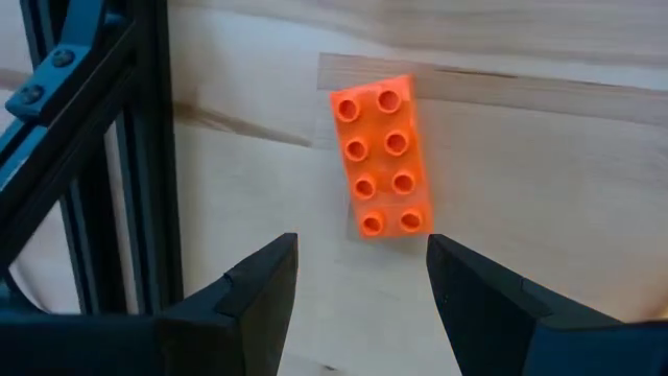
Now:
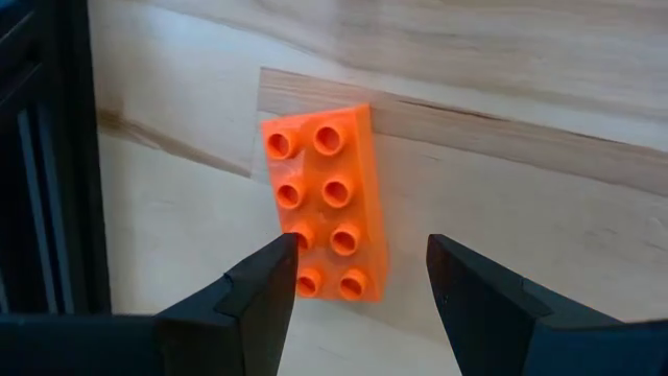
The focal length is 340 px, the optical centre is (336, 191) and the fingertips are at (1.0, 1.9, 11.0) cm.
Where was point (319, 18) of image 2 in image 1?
[367, 8]
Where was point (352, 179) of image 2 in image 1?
[408, 131]
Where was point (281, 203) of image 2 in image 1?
[350, 157]
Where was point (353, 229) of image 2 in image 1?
[410, 172]
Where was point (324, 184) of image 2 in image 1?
[385, 137]
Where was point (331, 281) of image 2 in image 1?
[393, 219]
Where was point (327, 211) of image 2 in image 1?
[387, 160]
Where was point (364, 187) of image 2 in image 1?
[417, 138]
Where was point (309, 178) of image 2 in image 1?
[373, 134]
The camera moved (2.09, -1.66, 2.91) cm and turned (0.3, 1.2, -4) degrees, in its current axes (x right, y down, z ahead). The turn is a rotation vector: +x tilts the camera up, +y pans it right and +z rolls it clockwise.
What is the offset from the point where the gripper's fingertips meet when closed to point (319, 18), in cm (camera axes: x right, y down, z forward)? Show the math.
In image 1: (367, 8)
Lens distortion: small
With the camera's turn undone = (367, 8) rotated by (-0.3, -1.2, 4) degrees = (372, 13)
Disparity in x = 372 - 319 = 53 px
Pixels from centre = 372 - 336 = 36 px
Depth = (focal length × move right - pixels from centre × move ahead) / disparity = (340 × 2.09 - 36 × 2.91) / 53 = (710.6 - 104.76) / 53 = 605.84 / 53 = 11.4 cm
Right of the camera = (x - centre x) × depth / focal length = (319 - 336) × 11.4 / 340 = -0.6 cm
Down from the camera = (y - centre y) × depth / focal length = (18 - 191) × 11.4 / 340 = -5.8 cm
Offset = (right, down, depth) - fingertips = (-0.6, -5.8, 11.4) - (1.0, 1.9, 11.0) = (-1.6, -7.7, 0.4) cm
If I closed now, would that point be between the fingertips? no
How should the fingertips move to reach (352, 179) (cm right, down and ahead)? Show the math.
In image 1: (408, 131)
Lens distortion: small
With the camera's turn undone = (408, 131) rotated by (-0.3, -1.2, 4) degrees = (404, 138)
Disparity in x = 404 - 352 = 52 px
Pixels from centre = 404 - 336 = 68 px
Depth = (focal length × move right - pixels from centre × move ahead) / disparity = (340 × 2.09 - 68 × 2.91) / 52 = (710.6 - 197.88) / 52 = 512.72 / 52 = 9.9 cm
Right of the camera = (x - centre x) × depth / focal length = (352 - 336) × 9.9 / 340 = 0.5 cm
Down from the camera = (y - centre y) × depth / focal length = (179 - 191) × 9.9 / 340 = -0.3 cm
Offset = (right, down, depth) - fingertips = (0.5, -0.3, 9.9) - (1.0, 1.9, 11.0) = (-0.5, -2.2, -1.1) cm
If I closed now, would that point be between the fingertips? no
